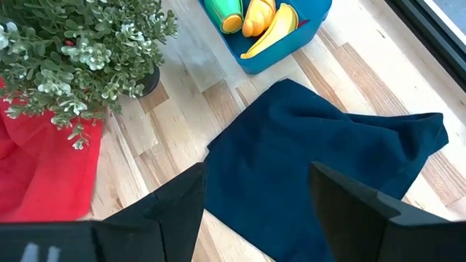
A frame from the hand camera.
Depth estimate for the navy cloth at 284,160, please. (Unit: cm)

29.0 cm

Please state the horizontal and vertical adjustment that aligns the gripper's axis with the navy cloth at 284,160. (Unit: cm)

right by 4.6 cm, down by 8.0 cm

